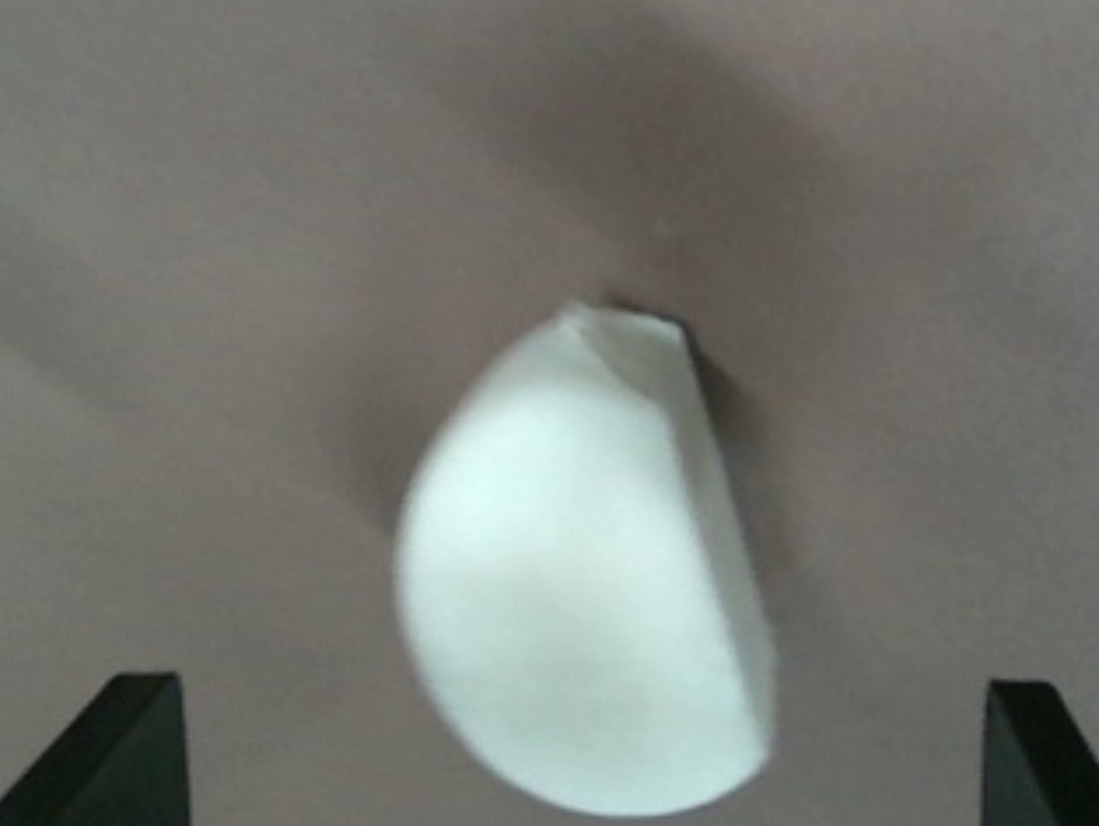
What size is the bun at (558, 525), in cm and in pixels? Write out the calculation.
Physical size ~ 6.3 cm
Edges: (510, 349), (638, 818)
Size in the image = sqrt((638 - 510)**2 + (818 - 349)**2) = 486 px
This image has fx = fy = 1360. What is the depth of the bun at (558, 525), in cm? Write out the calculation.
Distance = focal length * physical size / size in the image = 1360 * 6.3 / 486 = 17.6 cm
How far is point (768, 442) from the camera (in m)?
0.195
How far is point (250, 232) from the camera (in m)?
0.189
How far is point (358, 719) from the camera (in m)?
0.214
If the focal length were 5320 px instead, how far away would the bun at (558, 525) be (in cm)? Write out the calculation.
Distance = focal length * physical size / size in the image = 5320 * 6.3 / 486 = 69.0 cm
